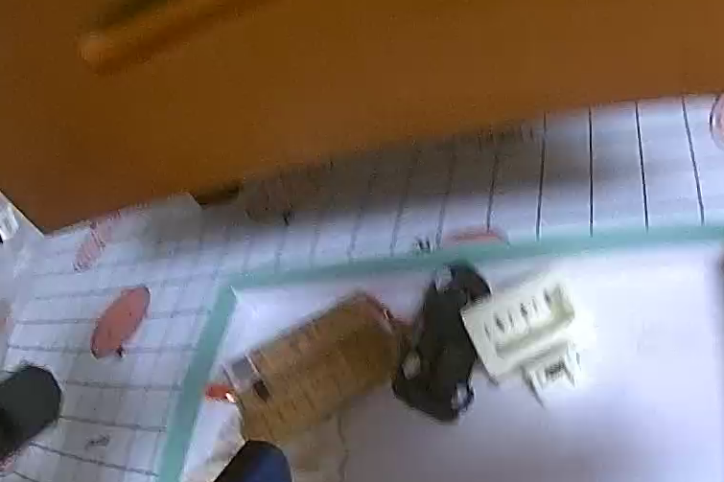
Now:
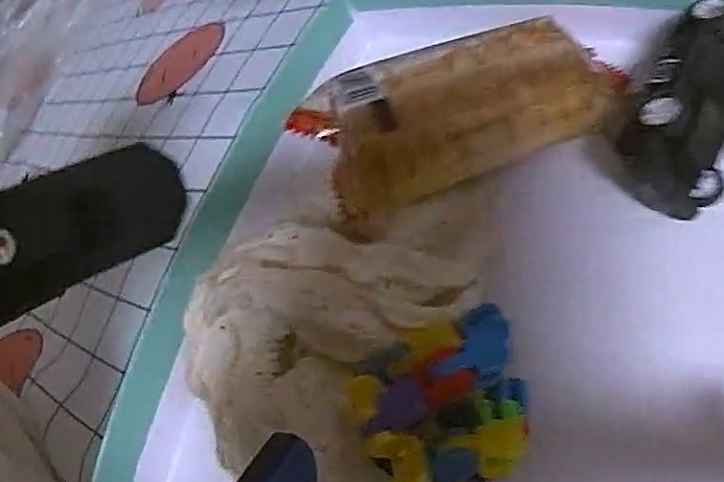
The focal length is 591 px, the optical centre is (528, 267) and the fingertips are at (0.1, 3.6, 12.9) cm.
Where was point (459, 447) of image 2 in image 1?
out of view
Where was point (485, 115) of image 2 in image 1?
[320, 376]
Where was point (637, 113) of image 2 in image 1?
[401, 368]
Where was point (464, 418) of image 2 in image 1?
out of view
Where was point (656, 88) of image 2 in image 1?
[410, 349]
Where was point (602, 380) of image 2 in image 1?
out of view
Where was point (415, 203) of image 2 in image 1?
[287, 438]
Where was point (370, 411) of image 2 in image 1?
out of view
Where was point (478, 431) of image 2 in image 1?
out of view
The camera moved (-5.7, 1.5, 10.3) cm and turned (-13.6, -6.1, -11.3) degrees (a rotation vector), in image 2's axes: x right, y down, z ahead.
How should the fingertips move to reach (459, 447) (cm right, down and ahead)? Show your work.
Match in image 1: out of view, so can't triangulate
Depth by eye: about 12.2 cm
Right of the camera: about -1.5 cm
Down from the camera: about 3.9 cm
From the fingertips = (right, down, depth) - fingertips = (-1.5, 3.9, 12.2) - (0.1, 3.6, 12.9) = (-1.6, 0.3, -0.7) cm
Would closing now pinch that exact spot? yes
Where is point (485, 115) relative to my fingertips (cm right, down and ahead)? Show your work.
Match in image 1: (320, 376)
Lens distortion: too large to triangulate
Depth by eye: about 16.4 cm
Right of the camera = (x - centre x) * depth / focal length = (485 - 528) * 16.4 / 591 = -1.2 cm
Down from the camera = (y - centre y) * depth / focal length = (115 - 267) * 16.4 / 591 = -4.2 cm
From the fingertips = (right, down, depth) - fingertips = (-1.2, -4.2, 16.4) - (0.1, 3.6, 12.9) = (-1.3, -7.8, 3.5) cm
Would closing now pinch that exact spot? no
